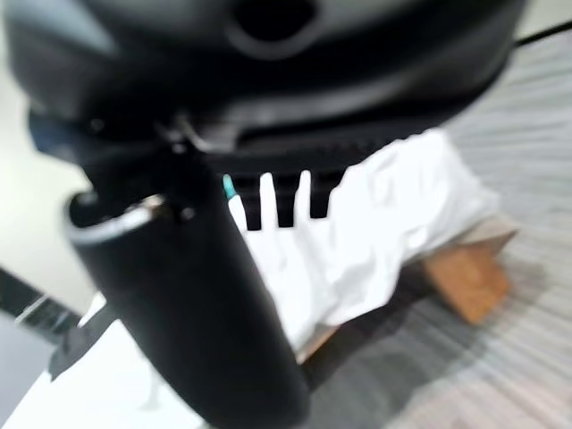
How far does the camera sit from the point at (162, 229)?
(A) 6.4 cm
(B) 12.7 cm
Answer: (A) 6.4 cm
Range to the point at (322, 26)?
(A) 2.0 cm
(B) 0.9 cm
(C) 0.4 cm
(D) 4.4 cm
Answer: (D) 4.4 cm
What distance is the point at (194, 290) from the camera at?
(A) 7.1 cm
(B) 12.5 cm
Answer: (A) 7.1 cm
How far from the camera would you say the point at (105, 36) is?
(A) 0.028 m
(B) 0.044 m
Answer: (B) 0.044 m
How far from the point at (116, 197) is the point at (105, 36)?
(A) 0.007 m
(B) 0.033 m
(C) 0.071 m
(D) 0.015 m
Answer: (B) 0.033 m
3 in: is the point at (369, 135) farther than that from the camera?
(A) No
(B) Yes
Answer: (A) No
